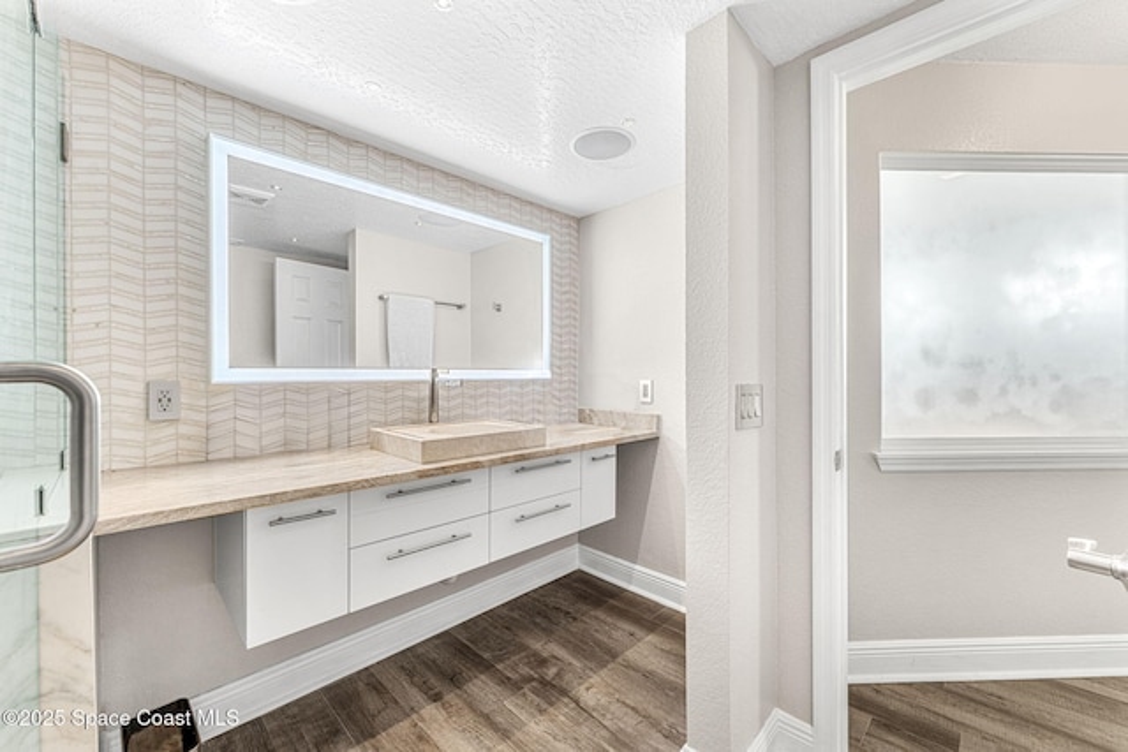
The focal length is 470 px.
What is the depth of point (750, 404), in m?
1.283
